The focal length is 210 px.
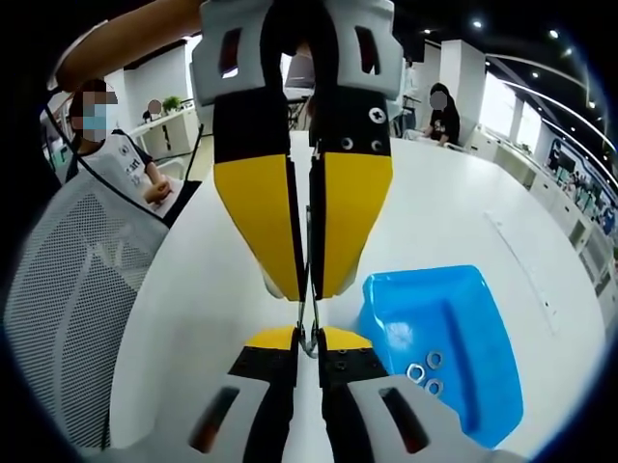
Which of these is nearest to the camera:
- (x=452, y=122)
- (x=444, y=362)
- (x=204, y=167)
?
(x=444, y=362)

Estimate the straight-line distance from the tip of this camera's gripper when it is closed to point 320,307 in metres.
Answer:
0.06

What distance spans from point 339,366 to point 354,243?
0.05 meters

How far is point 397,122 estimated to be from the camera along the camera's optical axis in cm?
191.8

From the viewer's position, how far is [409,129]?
200.4 centimetres

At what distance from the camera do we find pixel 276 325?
165 millimetres

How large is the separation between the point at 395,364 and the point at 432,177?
0.41 meters

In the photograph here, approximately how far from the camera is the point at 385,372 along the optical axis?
2.38 inches

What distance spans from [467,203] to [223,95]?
1.490 ft

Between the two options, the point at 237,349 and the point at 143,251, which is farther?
the point at 143,251

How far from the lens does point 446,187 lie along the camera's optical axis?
37.1 centimetres

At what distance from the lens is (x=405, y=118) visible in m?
1.88

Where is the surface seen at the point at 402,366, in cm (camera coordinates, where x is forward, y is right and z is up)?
(13.3, 7.6, -10.9)

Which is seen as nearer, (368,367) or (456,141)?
(368,367)

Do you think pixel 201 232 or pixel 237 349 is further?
pixel 201 232

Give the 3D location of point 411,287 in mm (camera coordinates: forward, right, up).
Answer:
(152, 84, -44)

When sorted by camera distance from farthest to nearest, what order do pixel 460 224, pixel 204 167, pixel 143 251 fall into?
pixel 204 167, pixel 460 224, pixel 143 251

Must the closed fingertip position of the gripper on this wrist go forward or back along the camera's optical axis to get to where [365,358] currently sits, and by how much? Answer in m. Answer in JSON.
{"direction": "back", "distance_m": 0.054}

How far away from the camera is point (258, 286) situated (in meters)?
0.20

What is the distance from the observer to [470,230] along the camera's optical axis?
268mm

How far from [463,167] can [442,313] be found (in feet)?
1.88

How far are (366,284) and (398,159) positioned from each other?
0.43 m

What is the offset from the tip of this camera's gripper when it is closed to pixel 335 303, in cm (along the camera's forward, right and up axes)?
(5.8, 1.9, -0.2)

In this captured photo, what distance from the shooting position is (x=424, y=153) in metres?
0.53

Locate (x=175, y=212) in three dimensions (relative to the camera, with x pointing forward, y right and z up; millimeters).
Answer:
(642, -510, 86)

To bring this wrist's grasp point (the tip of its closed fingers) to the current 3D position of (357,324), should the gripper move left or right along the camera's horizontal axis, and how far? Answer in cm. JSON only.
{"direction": "right", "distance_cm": 3.8}

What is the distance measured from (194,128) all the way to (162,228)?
347.4 cm
